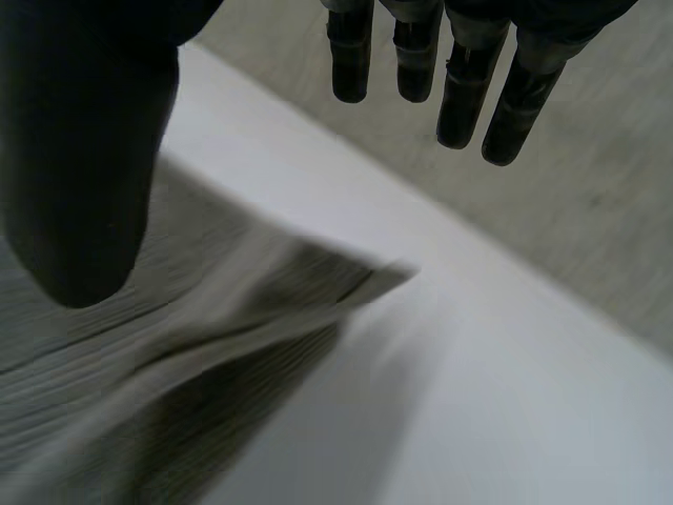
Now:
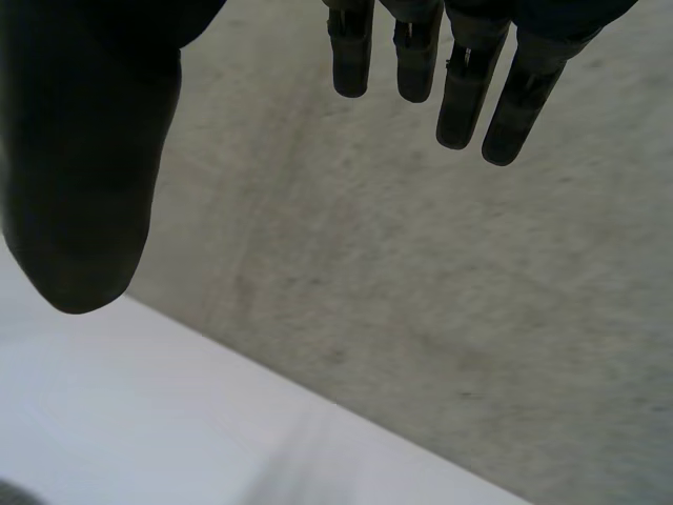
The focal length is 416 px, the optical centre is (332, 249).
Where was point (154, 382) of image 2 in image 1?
[219, 117]
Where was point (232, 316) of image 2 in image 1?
[319, 79]
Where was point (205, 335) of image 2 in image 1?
[288, 102]
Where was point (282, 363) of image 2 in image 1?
[367, 140]
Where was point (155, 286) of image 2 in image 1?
[242, 44]
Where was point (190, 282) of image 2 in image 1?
[278, 37]
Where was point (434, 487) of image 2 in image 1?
[525, 295]
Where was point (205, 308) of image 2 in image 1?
[291, 70]
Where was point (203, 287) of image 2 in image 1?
[290, 43]
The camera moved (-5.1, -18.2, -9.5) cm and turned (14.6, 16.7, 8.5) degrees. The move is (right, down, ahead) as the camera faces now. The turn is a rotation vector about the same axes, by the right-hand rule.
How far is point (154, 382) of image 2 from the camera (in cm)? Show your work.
Match in image 1: (219, 117)
Lens distortion: small
Corrected for the turn = (219, 117) rotated by (-14.6, -16.7, -8.5) degrees = (69, 246)
Shift in y = 246 − 382 = -136 px
Pixels from centre = 246 − 249 = -3 px
Depth = (focal length × move down − pixels from centre × move ahead) ÷ shift = (416 × (-18.2) − (-3) × (-9.5)) ÷ (-136) = (-7571.2 − 28.5) ÷ (-136) = -7599.7 ÷ (-136) = 55.9 cm
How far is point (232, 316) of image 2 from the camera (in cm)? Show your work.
Match in image 1: (319, 79)
Lens distortion: small
Corrected for the turn = (319, 79) rotated by (-14.6, -16.7, -8.5) degrees = (180, 200)
Shift in y = 200 − 316 = -116 px
Pixels from centre = 200 − 249 = -49 px
Depth = (focal length × move down − pixels from centre × move ahead) ÷ shift = (416 × (-18.2) − (-49) × (-9.5)) ÷ (-116) = (-7571.2 − 465.5) ÷ (-116) = -8036.7 ÷ (-116) = 69.3 cm
